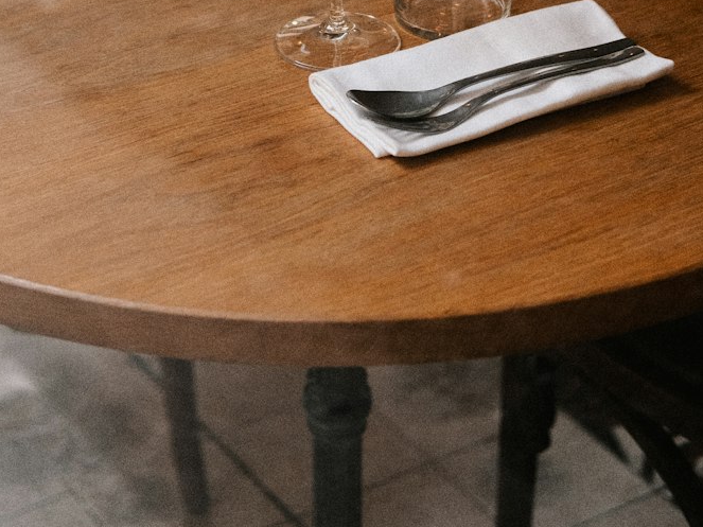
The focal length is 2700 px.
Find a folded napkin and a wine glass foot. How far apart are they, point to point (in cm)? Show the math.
Folded napkin: at (482, 56), depth ≈ 150.0 cm
Wine glass foot: at (334, 47), depth ≈ 153.8 cm
Offset across the image ≈ 8.3 cm
Depth offset = 153.8 - 150.0 = 3.8 cm
Total distance = √(offset across the image² + depth offset²) = √(8.3² + 3.8²) = 9.1 cm
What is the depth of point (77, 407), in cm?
216.5
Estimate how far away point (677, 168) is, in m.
1.44
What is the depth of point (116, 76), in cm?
151.3
